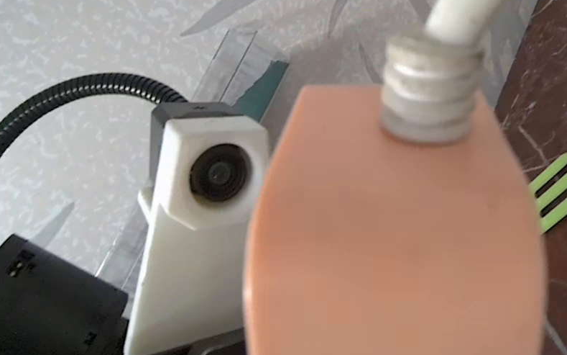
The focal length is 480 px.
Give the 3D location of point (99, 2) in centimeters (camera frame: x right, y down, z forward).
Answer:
(-22.7, -21.2, 64.9)

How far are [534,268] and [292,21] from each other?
25.95 inches

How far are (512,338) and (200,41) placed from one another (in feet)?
2.15

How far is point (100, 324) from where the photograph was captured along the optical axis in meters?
0.24

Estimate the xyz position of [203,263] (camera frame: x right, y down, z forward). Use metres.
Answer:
(-0.025, 0.026, 0.185)

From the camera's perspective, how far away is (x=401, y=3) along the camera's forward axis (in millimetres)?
688

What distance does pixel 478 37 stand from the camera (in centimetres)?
6.2

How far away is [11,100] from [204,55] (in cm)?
22.8

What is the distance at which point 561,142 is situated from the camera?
517mm

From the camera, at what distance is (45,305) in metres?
0.23

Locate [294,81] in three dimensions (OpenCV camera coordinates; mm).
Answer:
(19, -131, 691)

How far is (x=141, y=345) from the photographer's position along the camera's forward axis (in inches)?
7.65

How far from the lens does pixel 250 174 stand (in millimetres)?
176

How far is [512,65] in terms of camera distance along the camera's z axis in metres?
0.67

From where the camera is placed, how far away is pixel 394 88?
2.66 inches

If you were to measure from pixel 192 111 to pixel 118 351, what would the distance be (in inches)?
4.55
